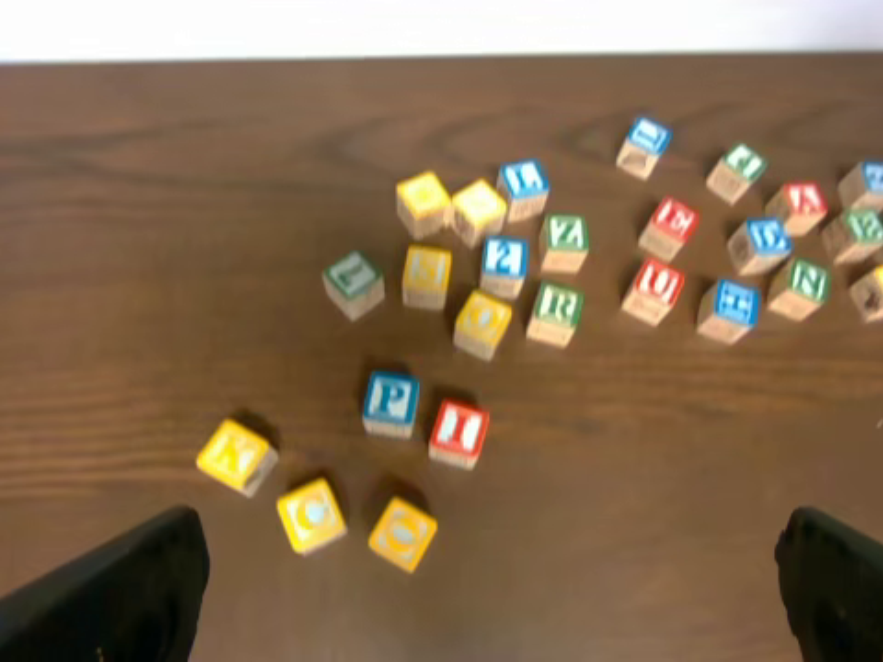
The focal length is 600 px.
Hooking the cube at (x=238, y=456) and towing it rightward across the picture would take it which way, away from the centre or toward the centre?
toward the centre
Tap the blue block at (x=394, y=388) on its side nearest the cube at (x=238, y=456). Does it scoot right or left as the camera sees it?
right
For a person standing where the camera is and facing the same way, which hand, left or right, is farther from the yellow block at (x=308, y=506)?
right
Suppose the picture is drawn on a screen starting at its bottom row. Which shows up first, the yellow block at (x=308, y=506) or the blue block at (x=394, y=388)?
the yellow block
